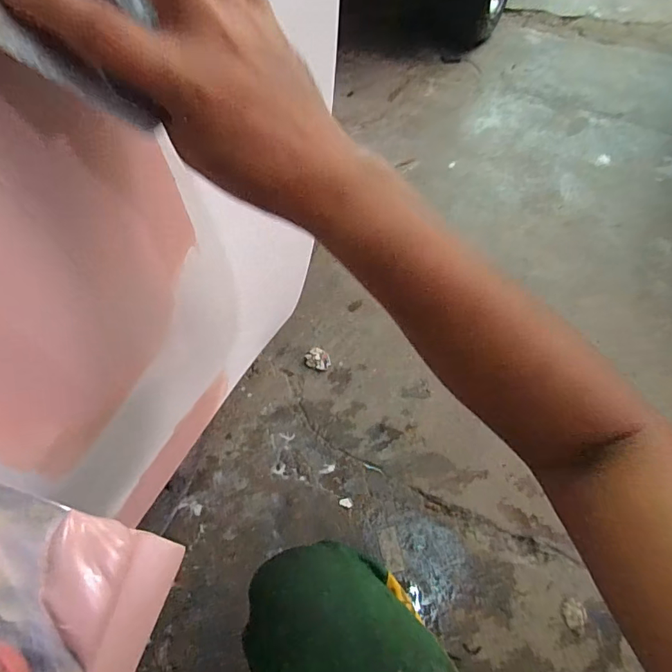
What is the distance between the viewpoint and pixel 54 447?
13.12 inches

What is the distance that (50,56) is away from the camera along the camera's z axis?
20.3 cm

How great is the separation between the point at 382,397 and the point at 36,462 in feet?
2.648

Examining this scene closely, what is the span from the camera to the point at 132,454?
0.443 meters

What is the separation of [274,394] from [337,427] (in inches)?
6.43

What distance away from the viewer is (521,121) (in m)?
1.760

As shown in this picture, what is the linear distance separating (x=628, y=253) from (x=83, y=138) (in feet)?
4.816

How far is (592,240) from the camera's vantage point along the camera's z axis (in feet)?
4.648

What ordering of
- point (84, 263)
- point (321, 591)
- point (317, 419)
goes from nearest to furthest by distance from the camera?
point (84, 263) → point (321, 591) → point (317, 419)

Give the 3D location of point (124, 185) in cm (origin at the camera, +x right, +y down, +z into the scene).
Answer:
(-14.3, -10.0, 31.2)

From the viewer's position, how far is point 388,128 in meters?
1.628

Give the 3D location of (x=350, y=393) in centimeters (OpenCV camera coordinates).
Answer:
(2.9, 13.5, 106.7)

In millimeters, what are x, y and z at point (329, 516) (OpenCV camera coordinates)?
(-15, 359, 905)

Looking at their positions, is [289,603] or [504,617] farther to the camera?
[504,617]

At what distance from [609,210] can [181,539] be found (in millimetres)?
1546

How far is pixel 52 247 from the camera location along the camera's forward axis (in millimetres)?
280

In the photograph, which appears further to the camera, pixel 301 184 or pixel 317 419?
pixel 317 419

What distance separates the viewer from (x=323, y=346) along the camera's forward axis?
1.146m

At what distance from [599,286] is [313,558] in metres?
1.274

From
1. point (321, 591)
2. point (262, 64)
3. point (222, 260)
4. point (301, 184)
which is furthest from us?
point (321, 591)

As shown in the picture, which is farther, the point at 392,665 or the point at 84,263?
the point at 392,665

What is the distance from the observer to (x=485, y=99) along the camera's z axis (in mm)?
1818

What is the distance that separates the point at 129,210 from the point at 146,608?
0.256 m
